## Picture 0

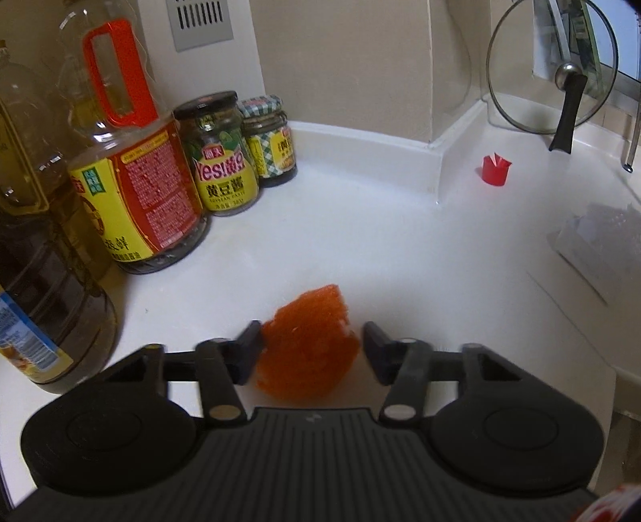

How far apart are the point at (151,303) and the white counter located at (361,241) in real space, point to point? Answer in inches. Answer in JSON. {"value_in": 7.5}
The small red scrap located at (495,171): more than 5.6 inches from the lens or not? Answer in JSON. {"value": true}
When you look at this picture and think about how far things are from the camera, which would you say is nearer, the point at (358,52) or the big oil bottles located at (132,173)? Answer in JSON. {"value": "big oil bottles located at (132,173)"}
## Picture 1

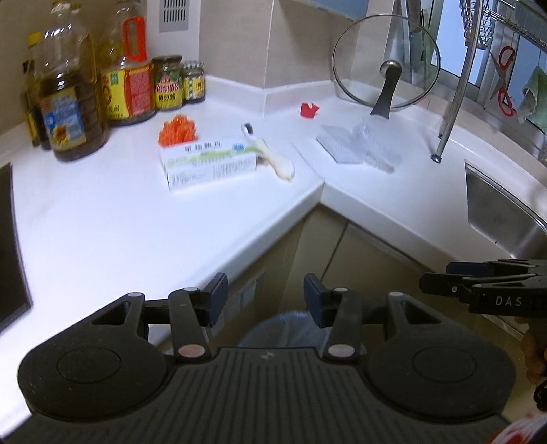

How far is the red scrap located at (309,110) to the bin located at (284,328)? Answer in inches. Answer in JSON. {"value_in": 18.1}
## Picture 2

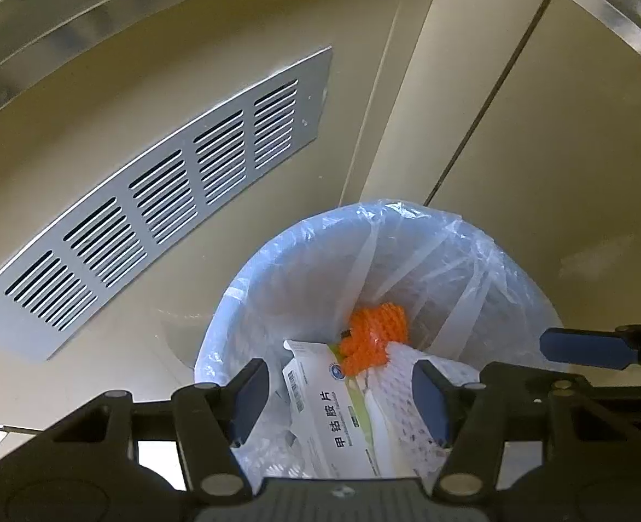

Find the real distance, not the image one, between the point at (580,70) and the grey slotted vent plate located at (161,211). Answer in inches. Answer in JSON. {"value_in": 10.0}
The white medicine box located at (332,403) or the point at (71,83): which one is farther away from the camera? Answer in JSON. {"value": "white medicine box located at (332,403)"}
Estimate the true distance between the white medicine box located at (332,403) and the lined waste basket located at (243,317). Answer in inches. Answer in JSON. {"value_in": 5.2}
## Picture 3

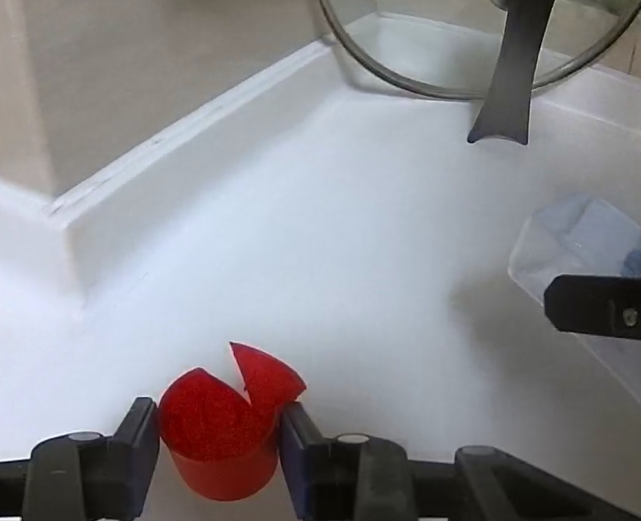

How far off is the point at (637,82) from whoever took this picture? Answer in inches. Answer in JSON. {"value_in": 20.4}
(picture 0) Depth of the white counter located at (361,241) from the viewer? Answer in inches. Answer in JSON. {"value_in": 10.1}
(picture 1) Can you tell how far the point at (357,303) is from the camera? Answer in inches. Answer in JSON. {"value_in": 3.5}
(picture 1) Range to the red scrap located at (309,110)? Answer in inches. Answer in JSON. {"value_in": 20.9}
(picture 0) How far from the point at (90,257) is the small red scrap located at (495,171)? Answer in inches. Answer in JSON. {"value_in": 17.9}
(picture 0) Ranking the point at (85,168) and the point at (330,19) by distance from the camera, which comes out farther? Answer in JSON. {"value": "point at (330,19)"}
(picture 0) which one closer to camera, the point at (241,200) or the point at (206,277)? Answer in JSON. {"value": "point at (206,277)"}
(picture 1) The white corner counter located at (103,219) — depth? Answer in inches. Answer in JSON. {"value_in": 10.1}
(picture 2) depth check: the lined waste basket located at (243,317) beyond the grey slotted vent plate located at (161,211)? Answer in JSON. {"value": true}
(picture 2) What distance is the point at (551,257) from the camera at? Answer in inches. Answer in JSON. {"value_in": 12.0}
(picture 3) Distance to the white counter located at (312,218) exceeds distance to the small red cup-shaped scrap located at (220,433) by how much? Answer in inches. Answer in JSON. {"value_in": 9.2}
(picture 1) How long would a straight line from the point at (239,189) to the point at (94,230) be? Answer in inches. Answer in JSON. {"value_in": 7.3}
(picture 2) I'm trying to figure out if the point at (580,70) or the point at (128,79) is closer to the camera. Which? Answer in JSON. {"value": "point at (128,79)"}
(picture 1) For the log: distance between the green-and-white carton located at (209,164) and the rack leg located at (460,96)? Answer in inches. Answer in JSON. {"value_in": 20.4}
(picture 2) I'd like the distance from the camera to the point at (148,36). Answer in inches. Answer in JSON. {"value_in": 4.5}
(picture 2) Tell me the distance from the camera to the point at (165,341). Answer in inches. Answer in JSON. {"value_in": 12.4}
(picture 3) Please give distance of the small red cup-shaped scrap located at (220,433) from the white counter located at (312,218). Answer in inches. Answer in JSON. {"value_in": 9.7}
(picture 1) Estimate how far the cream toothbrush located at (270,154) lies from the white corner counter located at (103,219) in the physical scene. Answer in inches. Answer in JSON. {"value_in": 9.6}
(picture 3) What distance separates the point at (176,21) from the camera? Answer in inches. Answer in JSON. {"value_in": 12.0}
